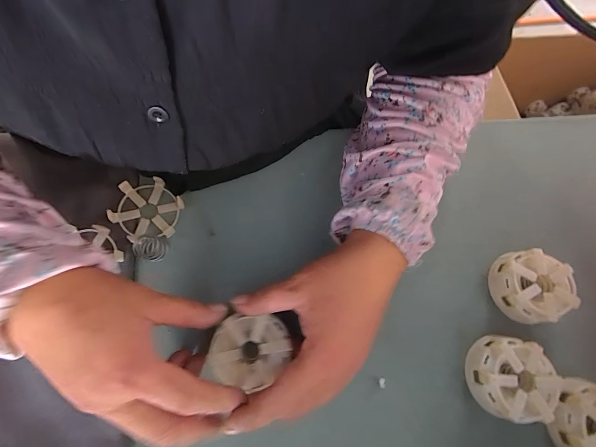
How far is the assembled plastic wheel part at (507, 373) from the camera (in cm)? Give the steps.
Opposite edges: (465, 379), (562, 379)
Actual span ≈ 8.5 cm
Apparent span = 562 - 465 = 97 px
Focal length ≈ 300 px
Distance from the camera = focal length · actual span / apparent span = 300 · 8.5 / 97 = 26.3 cm
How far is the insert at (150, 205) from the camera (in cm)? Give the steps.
Opposite edges: (107, 210), (182, 210)
Actual span ≈ 7.2 cm
Apparent span = 182 - 107 = 75 px
Distance from the camera = focal length · actual span / apparent span = 300 · 7.2 / 75 = 28.8 cm
